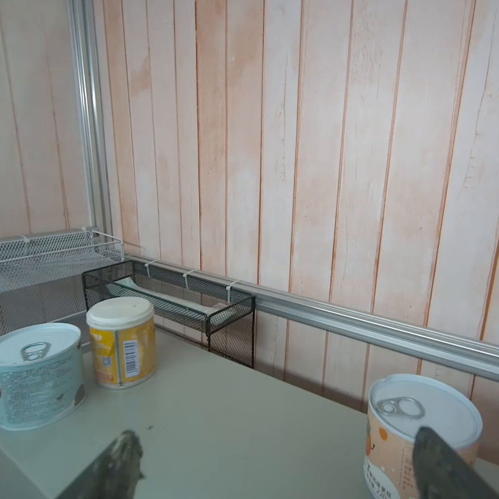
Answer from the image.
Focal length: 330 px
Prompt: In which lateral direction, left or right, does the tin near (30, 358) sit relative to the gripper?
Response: left

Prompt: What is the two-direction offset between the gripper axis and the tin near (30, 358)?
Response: left 209 mm, then down 114 mm

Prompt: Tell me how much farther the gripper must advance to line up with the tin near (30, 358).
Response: 161 mm

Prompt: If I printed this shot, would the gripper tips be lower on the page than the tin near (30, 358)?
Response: yes

